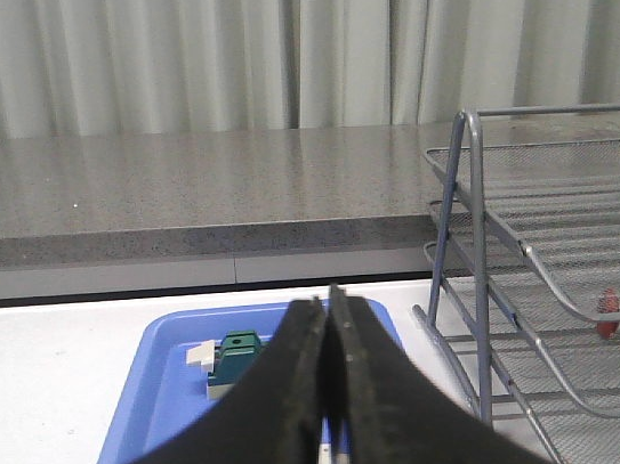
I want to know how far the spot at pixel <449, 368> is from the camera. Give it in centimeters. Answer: 57.3 cm
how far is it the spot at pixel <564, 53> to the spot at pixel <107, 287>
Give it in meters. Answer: 1.101 m
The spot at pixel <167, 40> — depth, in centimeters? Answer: 119.4 cm
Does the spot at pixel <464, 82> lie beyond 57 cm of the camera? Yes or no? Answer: yes
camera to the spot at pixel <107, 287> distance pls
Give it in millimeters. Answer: 731 mm
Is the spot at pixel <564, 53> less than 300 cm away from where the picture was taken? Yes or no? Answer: yes
